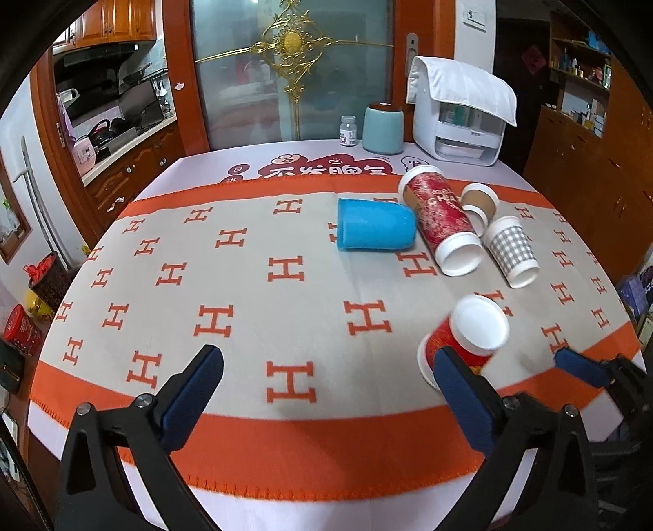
Suppose a robot must pull the tall red cup at (447,231), not push it, so it ends up further off-centre in the image. Which side of the tall red cup at (447,231) should the gripper hold, right or left? right
If the tall red cup at (447,231) were slid straight up to the top edge of the photo, would it still be in the right half? yes
